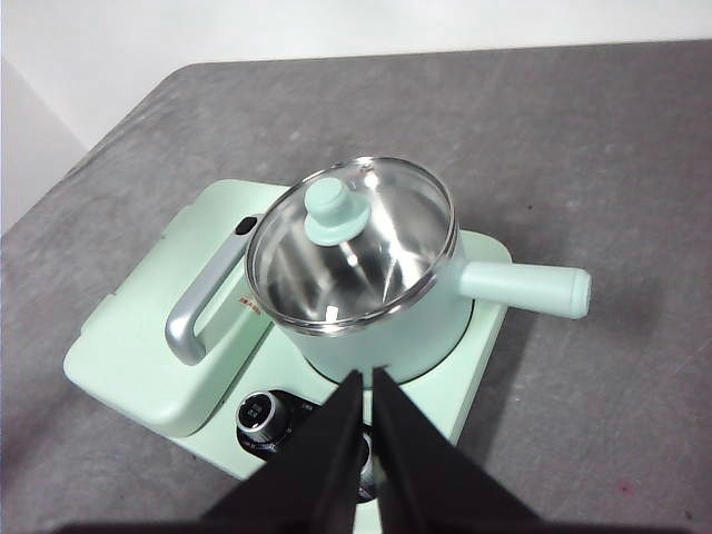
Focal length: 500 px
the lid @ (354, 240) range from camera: 0.341 m.
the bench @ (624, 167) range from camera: 0.510 m.
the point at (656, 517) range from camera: 0.321 m.
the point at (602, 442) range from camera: 0.359 m.
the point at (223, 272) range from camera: 0.415 m.
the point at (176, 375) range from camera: 0.404 m.
